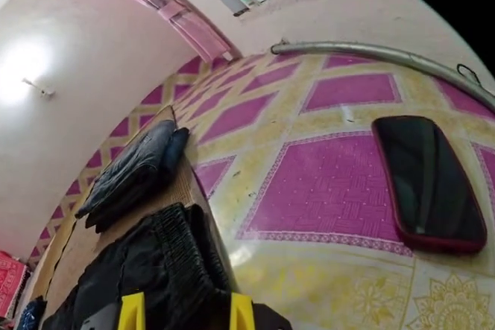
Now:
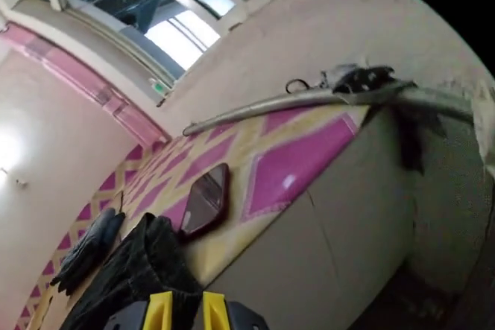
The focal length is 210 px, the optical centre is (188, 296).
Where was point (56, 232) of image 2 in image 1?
[85, 148]
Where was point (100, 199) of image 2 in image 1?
[141, 113]
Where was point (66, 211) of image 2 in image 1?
[100, 127]
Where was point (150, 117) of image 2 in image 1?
[218, 29]
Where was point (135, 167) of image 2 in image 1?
[189, 82]
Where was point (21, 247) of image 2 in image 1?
[44, 164]
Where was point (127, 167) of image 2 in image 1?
[179, 81]
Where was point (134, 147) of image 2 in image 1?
[191, 58]
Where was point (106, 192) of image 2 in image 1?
[150, 106]
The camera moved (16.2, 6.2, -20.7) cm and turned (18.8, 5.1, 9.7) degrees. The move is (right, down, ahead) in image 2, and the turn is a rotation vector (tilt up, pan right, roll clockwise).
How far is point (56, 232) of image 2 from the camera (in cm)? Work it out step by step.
Same point in image 1: (85, 148)
Lens distortion: too large to triangulate
Depth by eye ≈ 202.4 cm
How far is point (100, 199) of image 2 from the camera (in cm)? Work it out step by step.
Same point in image 1: (141, 113)
Lens distortion: too large to triangulate
Depth by eye ≈ 197.2 cm
